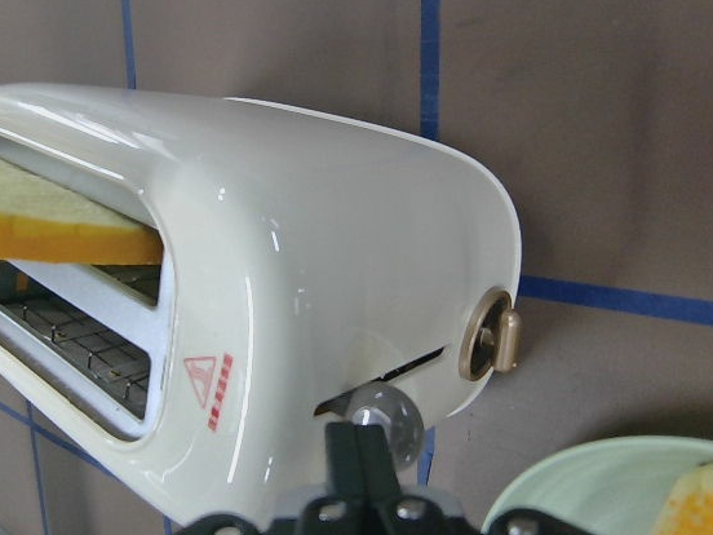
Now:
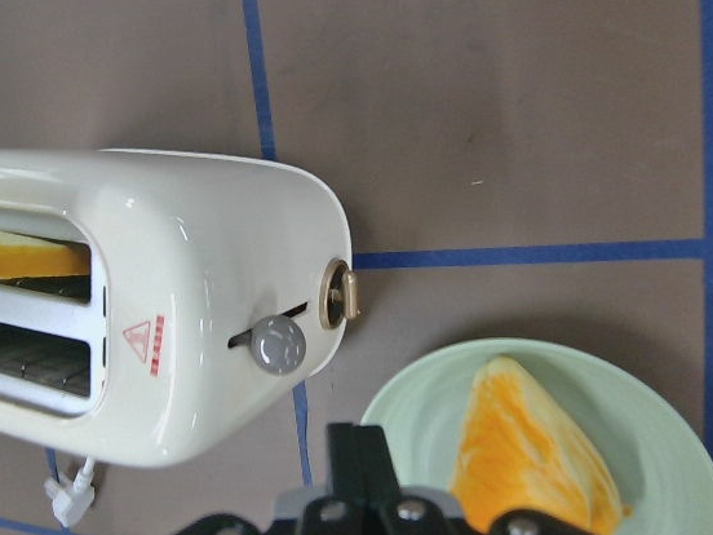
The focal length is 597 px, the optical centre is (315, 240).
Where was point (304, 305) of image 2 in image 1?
[438, 351]
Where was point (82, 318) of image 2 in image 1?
[146, 323]
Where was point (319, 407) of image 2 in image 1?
[449, 455]
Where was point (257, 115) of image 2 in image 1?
[421, 79]
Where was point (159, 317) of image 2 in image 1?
[227, 356]
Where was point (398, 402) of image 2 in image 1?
[553, 482]
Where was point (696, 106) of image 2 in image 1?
out of view
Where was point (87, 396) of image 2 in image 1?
[141, 419]
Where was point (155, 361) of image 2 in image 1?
[215, 411]
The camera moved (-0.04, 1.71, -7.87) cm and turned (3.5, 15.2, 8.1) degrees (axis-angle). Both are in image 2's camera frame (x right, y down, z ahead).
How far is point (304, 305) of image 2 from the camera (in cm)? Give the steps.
Match in image 1: (438, 351)
Lens distortion: small
Without the rotation = (438, 351) rotated by (-3.5, -15.2, -8.1) degrees = (296, 379)
Parallax in y = 379 − 305 = 74 px
Pixels from centre = 379 − 240 = 139 px
Depth = (focal length × move down − pixels from centre × move ahead) ÷ parallax = (597 × 1.71 − 139 × (-7.87)) ÷ 74 = (1020.87 − (-1093.93)) ÷ 74 = 2114.8 ÷ 74 = 28.6 cm
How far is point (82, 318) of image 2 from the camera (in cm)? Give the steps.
Match in image 1: (146, 323)
Lens distortion: small
Without the rotation = (146, 323) rotated by (-3.5, -15.2, -8.1) degrees = (-28, 411)
Parallax in x = -28 − 82 = -110 px
Pixels from centre = -28 − 315 = -343 px
Depth = (focal length × move right − pixels from centre × move ahead) ÷ parallax = (597 × (-0.04) − (-343) × (-7.87)) ÷ (-110) = (-23.88 − 2699.41) ÷ (-110) = -2723.29 ÷ (-110) = 24.8 cm
